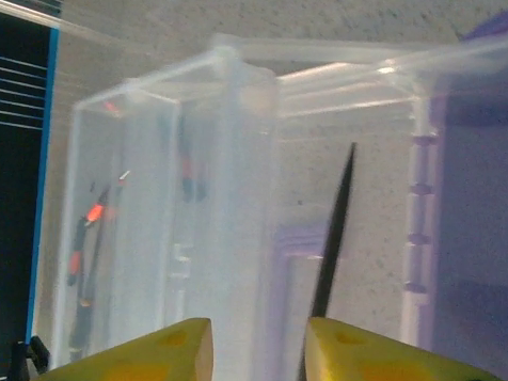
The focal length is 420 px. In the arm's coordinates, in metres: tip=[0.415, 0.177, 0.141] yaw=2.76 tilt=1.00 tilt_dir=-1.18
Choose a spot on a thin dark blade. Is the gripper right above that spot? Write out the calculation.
Thin dark blade: at (334, 237)
Going straight down, the gripper lands at: (479, 300)
Error right in the picture ≈ -0.072 m
Error up in the picture ≈ 0.031 m
Picture right, in the arm's axes = (cos(yaw), sin(yaw)) = (cos(2.76), sin(2.76)) = (-0.928, 0.372)
Picture up, in the arm's axes = (-sin(yaw), cos(yaw)) = (-0.372, -0.928)
Move = error right * picture right + error up * picture up = -0.072 * (-0.928, 0.372) + 0.031 * (-0.372, -0.928) = (0.055, -0.056) m
Target = tip + move = (0.415, 0.177) + (0.055, -0.056) = (0.470, 0.121) m
Distance to move = sqrt(0.055^2 + (-0.056)^2) = 0.078 m
Lined up (within 0.02 m)? 0.078 >= 0.02, so no
